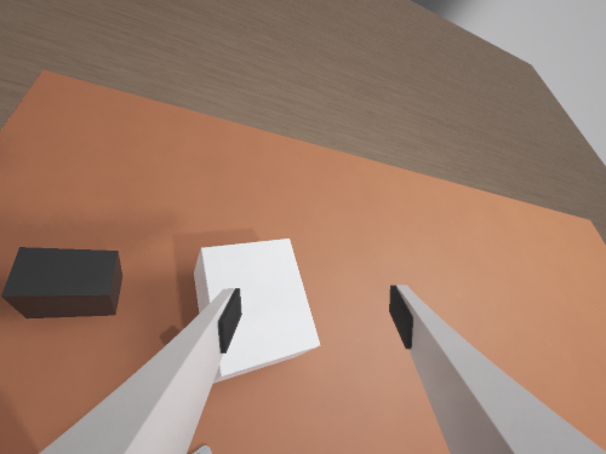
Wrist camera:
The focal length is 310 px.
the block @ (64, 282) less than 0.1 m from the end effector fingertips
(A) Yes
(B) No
(B)
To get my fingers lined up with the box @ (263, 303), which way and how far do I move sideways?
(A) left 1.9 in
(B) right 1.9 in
(A)
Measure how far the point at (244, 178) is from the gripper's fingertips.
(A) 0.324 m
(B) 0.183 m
(A)
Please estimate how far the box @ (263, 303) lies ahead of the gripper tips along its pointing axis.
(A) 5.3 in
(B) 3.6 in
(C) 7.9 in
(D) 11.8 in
(A)
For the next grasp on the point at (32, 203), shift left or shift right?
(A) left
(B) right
(A)
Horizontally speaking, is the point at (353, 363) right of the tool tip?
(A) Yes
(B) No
(A)
